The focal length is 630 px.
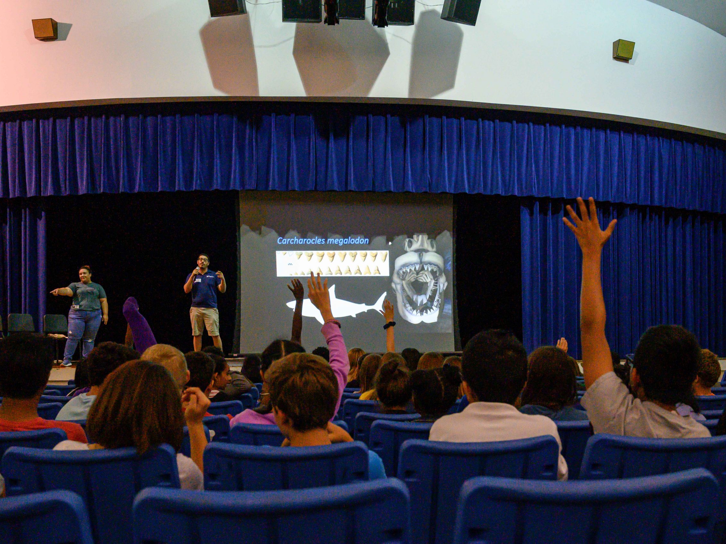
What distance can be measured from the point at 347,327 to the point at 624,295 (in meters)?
4.27

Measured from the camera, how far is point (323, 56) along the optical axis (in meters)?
7.96

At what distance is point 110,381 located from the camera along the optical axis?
4.98 ft

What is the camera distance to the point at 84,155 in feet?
27.9

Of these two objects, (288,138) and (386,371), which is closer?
(386,371)

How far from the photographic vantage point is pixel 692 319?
10.1 m

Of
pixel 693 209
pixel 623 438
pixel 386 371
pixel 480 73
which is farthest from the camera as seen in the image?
pixel 693 209

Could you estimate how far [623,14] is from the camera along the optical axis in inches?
343

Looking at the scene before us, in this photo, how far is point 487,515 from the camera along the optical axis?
0.90m

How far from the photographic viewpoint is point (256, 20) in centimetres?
793

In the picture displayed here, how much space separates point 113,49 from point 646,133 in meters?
7.67

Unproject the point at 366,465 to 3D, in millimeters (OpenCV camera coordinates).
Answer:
(8, 444, 1451)

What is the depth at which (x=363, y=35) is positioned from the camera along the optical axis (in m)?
7.98

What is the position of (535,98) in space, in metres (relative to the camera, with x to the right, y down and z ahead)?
(2.29, -2.31, 8.39)

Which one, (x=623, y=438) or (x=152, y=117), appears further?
(x=152, y=117)

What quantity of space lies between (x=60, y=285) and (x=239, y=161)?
3.80m

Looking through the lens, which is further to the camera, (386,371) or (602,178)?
(602,178)

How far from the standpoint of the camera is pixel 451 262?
950 centimetres

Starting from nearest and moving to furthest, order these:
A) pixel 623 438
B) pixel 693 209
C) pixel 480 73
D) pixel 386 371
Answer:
pixel 623 438 → pixel 386 371 → pixel 480 73 → pixel 693 209

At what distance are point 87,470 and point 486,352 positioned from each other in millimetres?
1032

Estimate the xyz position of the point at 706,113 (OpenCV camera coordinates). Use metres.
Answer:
(5.08, -2.36, 9.34)

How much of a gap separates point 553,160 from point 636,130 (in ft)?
5.15

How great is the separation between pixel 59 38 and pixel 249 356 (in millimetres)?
5866
